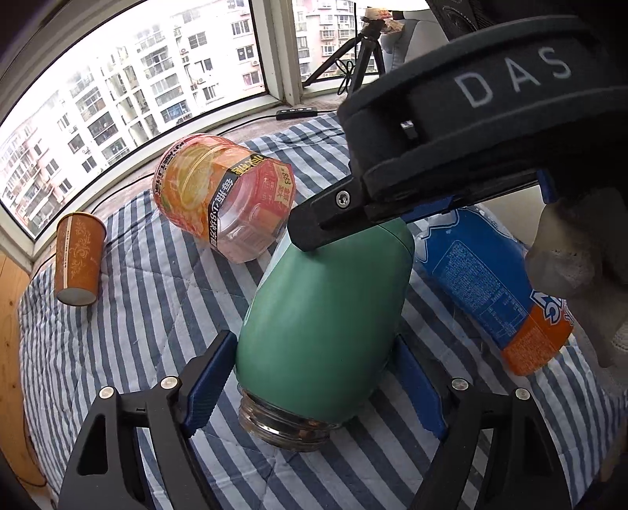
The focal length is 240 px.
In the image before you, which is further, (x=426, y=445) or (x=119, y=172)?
(x=119, y=172)

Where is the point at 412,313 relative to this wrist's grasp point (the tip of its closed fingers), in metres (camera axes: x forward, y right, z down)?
(0.029, 0.069, -0.003)

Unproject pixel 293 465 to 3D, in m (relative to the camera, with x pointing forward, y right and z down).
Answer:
(0.113, -0.013, 0.123)

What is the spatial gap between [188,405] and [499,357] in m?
0.19

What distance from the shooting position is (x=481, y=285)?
4.49 inches

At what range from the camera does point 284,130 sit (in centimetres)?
29.7

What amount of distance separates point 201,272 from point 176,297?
0.03m

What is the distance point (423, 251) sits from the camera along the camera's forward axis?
140mm

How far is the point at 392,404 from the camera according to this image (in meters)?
0.13

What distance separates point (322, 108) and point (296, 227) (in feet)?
1.24

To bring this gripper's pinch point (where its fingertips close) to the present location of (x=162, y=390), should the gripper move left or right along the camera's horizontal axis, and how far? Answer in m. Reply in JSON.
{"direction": "left", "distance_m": 0.053}

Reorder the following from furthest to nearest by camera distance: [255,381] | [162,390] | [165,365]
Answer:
1. [165,365]
2. [255,381]
3. [162,390]

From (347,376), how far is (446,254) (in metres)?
0.09

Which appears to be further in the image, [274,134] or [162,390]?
[274,134]

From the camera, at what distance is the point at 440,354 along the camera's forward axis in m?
0.14

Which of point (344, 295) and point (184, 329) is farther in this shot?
point (184, 329)

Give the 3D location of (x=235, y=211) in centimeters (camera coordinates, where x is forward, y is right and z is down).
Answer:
(13.8, -4.8, -3.4)

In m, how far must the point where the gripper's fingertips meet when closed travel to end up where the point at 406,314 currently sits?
0.07

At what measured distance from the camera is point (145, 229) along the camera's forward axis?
222mm

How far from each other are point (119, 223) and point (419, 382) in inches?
13.53

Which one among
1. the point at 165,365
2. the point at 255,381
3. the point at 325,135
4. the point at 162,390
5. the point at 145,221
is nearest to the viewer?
the point at 162,390

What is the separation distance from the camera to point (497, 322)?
11.0 centimetres

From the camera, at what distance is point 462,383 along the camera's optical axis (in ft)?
0.22

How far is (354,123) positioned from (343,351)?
73 millimetres

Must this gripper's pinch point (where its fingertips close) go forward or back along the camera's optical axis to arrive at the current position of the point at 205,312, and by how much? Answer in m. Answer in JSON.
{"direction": "forward", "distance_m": 0.040}

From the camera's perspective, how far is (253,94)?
37.1 centimetres

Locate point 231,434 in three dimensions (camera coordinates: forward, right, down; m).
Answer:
(0.124, -0.055, 0.110)
